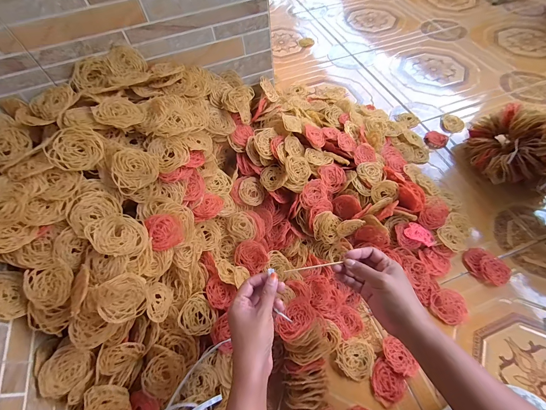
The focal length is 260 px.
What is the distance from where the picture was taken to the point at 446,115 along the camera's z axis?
76.3cm

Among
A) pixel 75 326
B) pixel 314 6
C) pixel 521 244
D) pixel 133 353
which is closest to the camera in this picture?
pixel 75 326

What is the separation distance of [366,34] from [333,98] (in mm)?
496

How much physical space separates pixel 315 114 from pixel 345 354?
533mm

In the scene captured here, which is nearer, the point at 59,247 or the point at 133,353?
the point at 59,247

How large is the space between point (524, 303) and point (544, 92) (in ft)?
2.38

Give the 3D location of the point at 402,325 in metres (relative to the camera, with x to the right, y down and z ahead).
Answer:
(0.164, 0.152, 0.334)

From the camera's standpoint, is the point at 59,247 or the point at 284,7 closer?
the point at 59,247

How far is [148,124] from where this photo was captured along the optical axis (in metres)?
0.41

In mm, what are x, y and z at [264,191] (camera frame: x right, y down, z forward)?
(-19, -29, 564)

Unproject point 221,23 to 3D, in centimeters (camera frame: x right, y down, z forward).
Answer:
(-9.4, -33.1, 48.1)

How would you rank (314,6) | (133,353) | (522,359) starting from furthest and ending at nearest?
(314,6), (522,359), (133,353)

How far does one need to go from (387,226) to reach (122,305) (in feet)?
1.60

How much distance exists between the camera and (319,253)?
0.55 metres

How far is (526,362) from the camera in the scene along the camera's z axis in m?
0.44

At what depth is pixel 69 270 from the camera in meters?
0.35

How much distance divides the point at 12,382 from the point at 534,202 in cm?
97.1

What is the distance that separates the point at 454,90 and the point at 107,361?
1.10 metres

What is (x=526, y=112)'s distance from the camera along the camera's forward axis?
570 millimetres

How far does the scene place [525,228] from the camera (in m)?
0.56

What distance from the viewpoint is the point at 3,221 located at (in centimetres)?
33.0

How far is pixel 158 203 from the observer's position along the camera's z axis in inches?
16.34

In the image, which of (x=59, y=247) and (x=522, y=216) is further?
(x=522, y=216)
